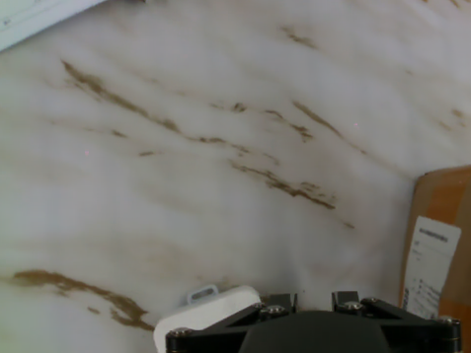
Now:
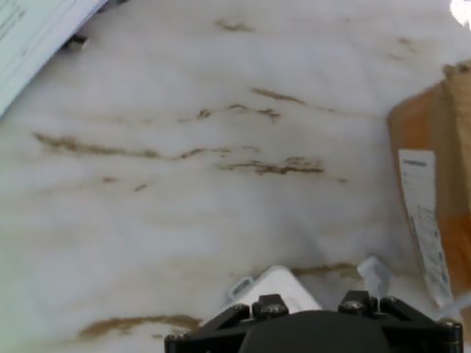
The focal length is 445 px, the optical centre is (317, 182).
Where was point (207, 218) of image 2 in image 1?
[200, 211]
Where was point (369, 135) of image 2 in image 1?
[392, 191]
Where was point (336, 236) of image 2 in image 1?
[322, 279]
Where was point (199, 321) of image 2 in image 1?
[145, 313]
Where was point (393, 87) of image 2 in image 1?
[432, 153]
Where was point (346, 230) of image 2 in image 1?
[334, 277]
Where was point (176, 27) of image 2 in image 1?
[246, 15]
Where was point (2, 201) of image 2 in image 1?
[2, 114]
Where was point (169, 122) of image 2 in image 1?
[201, 102]
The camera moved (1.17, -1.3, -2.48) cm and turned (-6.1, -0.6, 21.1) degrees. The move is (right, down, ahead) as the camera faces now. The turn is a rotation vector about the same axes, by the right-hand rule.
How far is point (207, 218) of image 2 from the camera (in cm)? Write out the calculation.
In image 1: (200, 211)
Lens distortion: small
Corrected for the turn = (200, 211) rotated by (6.1, 0.6, -21.1) degrees = (215, 204)
Disparity in y = 204 - 218 = -14 px
Pixels from centre = 204 - 182 = 22 px
Depth = (focal length * move down - pixels from centre * move ahead) / disparity = (445 * (-1.3) - 22 * (-2.48)) / (-14) = (-578.5 - (-54.56)) / (-14) = -523.94 / (-14) = 37.4 cm
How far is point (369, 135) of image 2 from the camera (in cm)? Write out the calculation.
In image 1: (392, 191)
Lens distortion: small
Corrected for the turn = (392, 191) rotated by (6.1, 0.6, -21.1) degrees = (387, 116)
Disparity in y = 116 - 135 = -19 px
Pixels from centre = 116 - 182 = -66 px
Depth = (focal length * move down - pixels from centre * move ahead) / disparity = (445 * (-1.3) - (-66) * (-2.48)) / (-19) = (-578.5 - 163.68) / (-19) = -742.18 / (-19) = 39.1 cm
